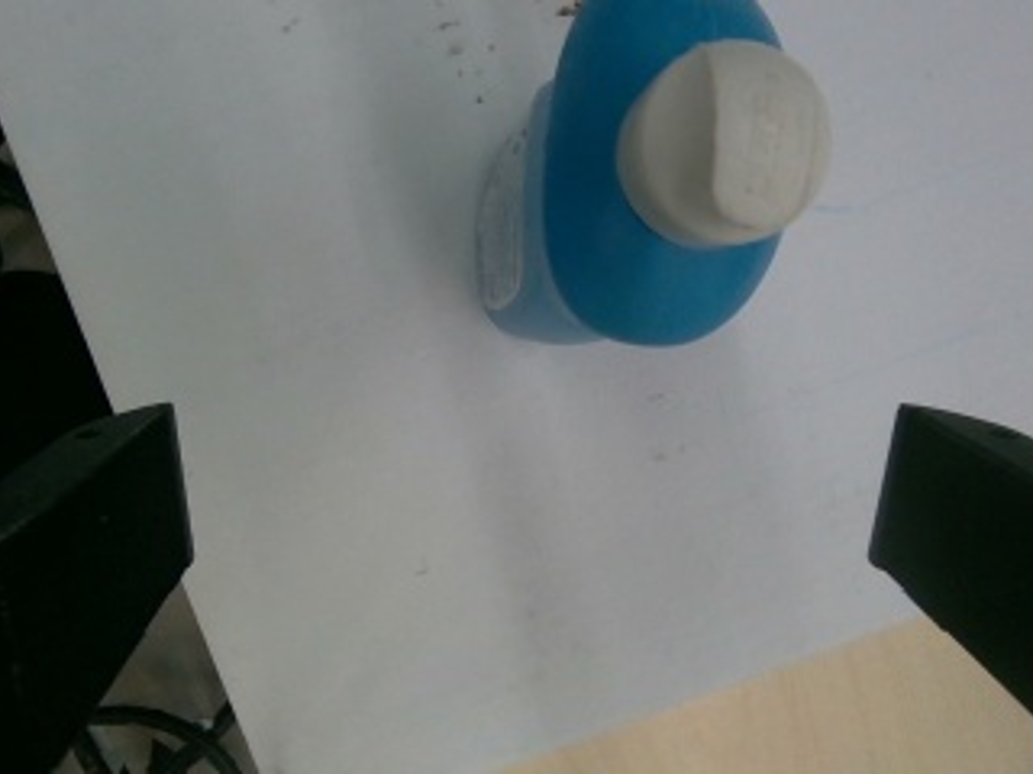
<question>Could you estimate how far the bottle seen at (663, 169) is from the camera? Roughly is fine.</question>
<answer>11 centimetres.</answer>
<question>Could you estimate how far the white cap seen at (724, 149) is from the camera? Roughly is fine.</question>
<answer>10 centimetres.</answer>
<question>Any idea how wide the white cap seen at (724, 149) is? Roughly is fine.</question>
<answer>3 centimetres.</answer>
